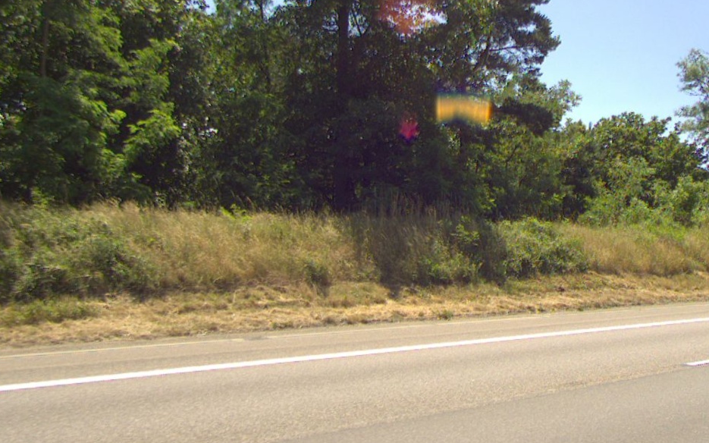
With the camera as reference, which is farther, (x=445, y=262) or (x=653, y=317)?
(x=445, y=262)

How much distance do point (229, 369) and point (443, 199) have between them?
16.6 metres

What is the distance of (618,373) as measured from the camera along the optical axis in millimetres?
8960

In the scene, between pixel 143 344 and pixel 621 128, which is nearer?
pixel 143 344

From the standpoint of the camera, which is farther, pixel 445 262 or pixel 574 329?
pixel 445 262

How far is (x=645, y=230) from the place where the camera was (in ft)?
91.8

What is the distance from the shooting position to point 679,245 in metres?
28.0

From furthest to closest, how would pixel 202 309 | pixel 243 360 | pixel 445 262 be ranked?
pixel 445 262 > pixel 202 309 > pixel 243 360

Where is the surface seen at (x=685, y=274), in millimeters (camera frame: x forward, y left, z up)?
(26460, -11971, -1851)

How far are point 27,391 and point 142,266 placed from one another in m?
7.41

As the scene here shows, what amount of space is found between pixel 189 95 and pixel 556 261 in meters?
12.9

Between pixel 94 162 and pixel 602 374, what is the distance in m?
15.0

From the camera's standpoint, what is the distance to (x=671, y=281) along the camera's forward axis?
25.4 meters

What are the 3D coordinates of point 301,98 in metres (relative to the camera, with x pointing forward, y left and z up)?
(28.97, 1.97, 4.45)

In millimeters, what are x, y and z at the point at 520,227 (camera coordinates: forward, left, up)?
(23018, -5163, -191)

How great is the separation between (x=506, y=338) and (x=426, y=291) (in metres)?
6.29

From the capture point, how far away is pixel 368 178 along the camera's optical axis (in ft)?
93.1

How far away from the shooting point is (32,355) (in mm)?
11029

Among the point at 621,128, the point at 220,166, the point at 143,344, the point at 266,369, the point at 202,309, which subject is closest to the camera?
the point at 266,369

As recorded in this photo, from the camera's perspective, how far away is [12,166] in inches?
826

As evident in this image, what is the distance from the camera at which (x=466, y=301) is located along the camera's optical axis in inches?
735

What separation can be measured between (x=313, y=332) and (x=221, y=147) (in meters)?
16.1

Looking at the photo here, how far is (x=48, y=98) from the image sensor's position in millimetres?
19136
